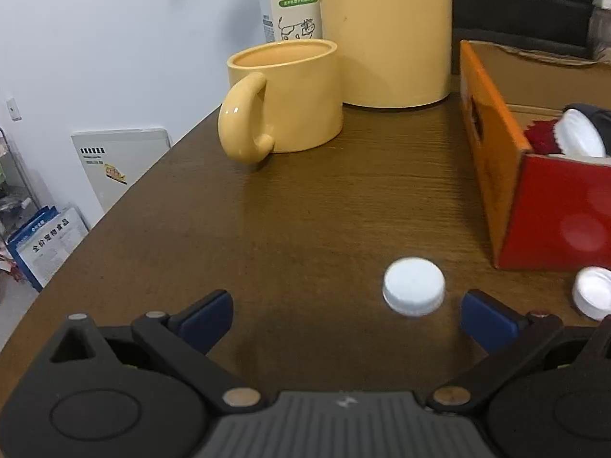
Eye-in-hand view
Input: Estimate the white cap at (414,287)'s real width, not how big it looks in the image. (Unit: centimetres)
Output: About 3 centimetres, judging by the image.
Input: Which one is more in the foreground, the upturned cap at (599,293) or the yellow mug?
Output: The upturned cap is nearer.
Input: The desk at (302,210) — depth (centimetres)?
Output: Somewhere near 23 centimetres.
